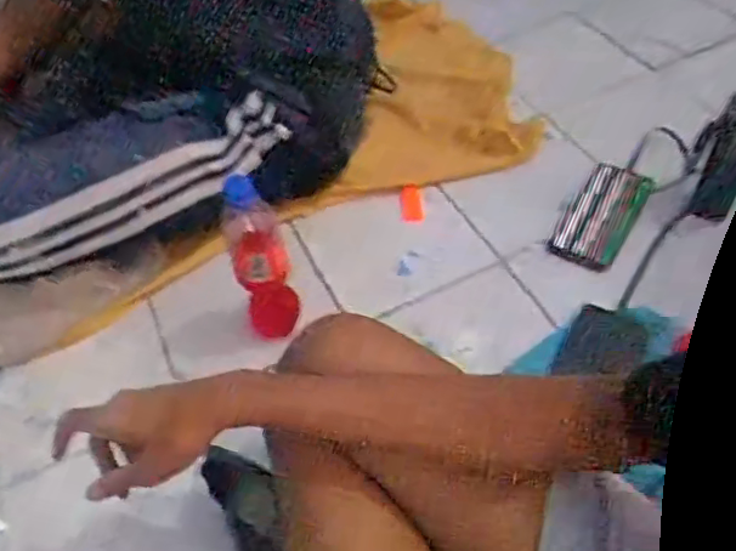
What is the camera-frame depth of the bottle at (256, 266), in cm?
71.4
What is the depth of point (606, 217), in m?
0.867
